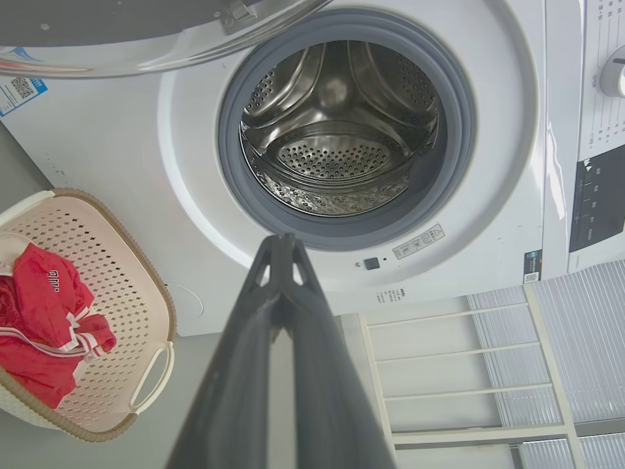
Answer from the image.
Is it the case that the spot at pixel <432, 79> lies farther from the camera than the spot at pixel <497, 359>?
(a) Yes
(b) No
Answer:
b
From the viewpoint of this shot, is the spot at pixel <448, 427> under 2.5 m away?
(a) Yes
(b) No
Answer:
a
How far does the spot at pixel <504, 428> sit from the spot at pixel <432, 79>?
(a) 9.23 m
(b) 5.47 m
(c) 1.92 m
(d) 3.24 m
Answer:
c
Distance of the spot at pixel <448, 452> from the lens?
(a) 1.03 m
(b) 1.75 m
Answer:
b
Estimate the camera's range to the spot at pixel <504, 428>.
(a) 6.44 m
(b) 3.29 m
(c) 1.68 m
Answer:
c
